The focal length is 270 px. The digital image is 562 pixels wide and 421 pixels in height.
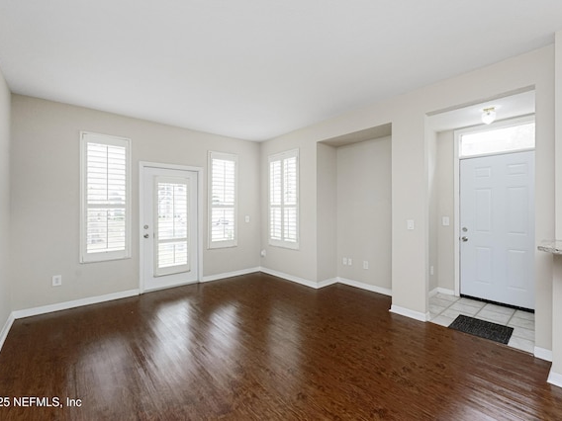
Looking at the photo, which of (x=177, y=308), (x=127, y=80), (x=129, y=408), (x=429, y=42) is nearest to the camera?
(x=129, y=408)

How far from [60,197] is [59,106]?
122cm

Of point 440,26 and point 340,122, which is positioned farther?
point 340,122

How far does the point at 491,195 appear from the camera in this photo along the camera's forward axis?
377cm

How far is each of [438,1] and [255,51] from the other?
4.86ft

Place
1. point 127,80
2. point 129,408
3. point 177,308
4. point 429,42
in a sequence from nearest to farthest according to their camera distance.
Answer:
point 129,408 < point 429,42 < point 127,80 < point 177,308

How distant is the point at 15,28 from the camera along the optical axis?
225 centimetres

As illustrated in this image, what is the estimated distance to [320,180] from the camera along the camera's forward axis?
4735mm

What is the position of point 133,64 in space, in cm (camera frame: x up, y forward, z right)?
(145, 278, -146)

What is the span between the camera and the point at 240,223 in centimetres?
564

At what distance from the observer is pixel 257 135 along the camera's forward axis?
5.41 m

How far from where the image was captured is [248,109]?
3.95 meters

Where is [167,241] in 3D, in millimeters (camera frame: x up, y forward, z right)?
(-529, 4737, -1915)

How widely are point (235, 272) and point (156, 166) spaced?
2.46m

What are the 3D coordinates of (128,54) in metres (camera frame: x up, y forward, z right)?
(1.45, 2.60, -1.41)

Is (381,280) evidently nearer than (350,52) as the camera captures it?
No

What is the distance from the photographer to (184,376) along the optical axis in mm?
2270

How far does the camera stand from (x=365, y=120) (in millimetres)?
3863

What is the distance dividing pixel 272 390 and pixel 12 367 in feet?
7.45

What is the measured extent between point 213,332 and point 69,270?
2332 mm

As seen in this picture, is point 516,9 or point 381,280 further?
point 381,280

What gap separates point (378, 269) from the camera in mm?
4392

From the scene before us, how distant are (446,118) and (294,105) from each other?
2.04 m
